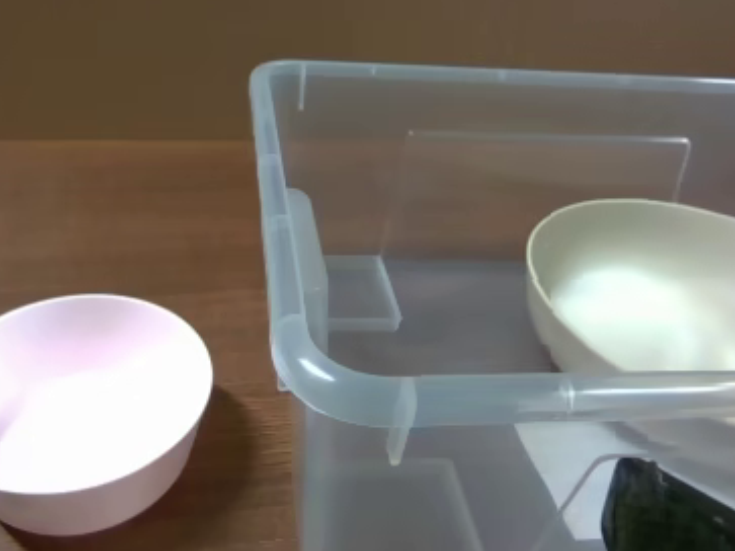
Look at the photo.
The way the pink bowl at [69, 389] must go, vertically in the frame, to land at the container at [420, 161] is up.
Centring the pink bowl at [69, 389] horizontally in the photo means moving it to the right.
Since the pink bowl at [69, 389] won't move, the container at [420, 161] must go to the left in the image to meet it.
